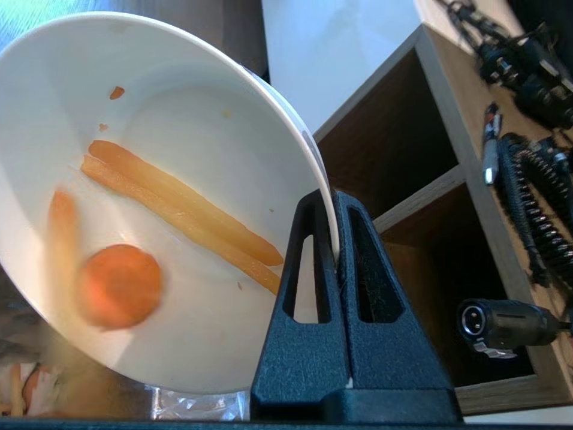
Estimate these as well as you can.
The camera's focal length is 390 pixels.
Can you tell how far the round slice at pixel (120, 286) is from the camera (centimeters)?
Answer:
15.3
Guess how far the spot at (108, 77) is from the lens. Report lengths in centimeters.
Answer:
12.6
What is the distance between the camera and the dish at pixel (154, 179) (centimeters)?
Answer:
14.8
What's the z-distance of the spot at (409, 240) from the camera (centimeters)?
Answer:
43.9
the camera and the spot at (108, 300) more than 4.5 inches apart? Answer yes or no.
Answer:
Yes
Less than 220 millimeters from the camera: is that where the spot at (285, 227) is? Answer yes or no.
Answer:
Yes
